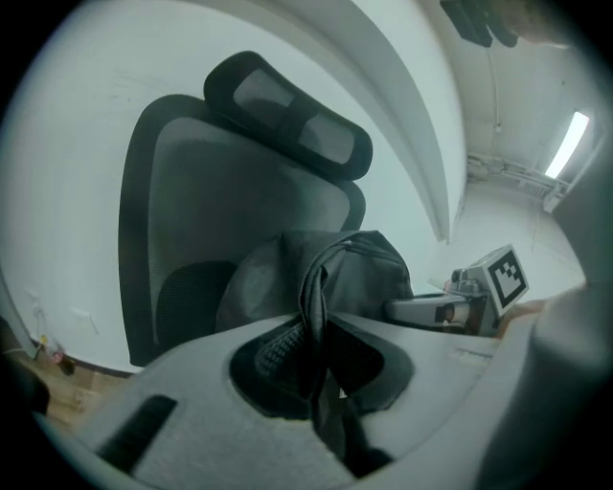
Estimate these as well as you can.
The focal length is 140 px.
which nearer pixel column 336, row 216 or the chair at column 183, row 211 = The chair at column 183, row 211.
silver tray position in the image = Not in this picture.
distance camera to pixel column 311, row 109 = 10 in.
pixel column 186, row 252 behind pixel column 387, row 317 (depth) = 2 in.
